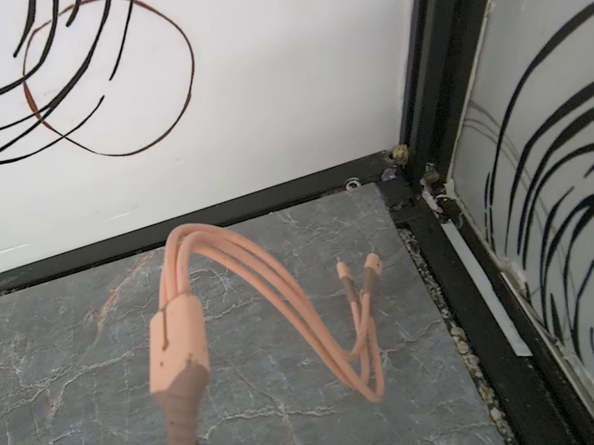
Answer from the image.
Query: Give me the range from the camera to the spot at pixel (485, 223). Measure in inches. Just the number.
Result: 14.5
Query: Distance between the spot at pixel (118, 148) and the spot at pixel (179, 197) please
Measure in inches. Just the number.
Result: 2.8
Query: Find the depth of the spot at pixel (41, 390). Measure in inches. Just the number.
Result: 11.0
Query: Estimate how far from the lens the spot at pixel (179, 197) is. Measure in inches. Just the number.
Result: 14.4
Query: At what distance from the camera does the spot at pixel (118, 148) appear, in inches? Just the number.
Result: 12.3
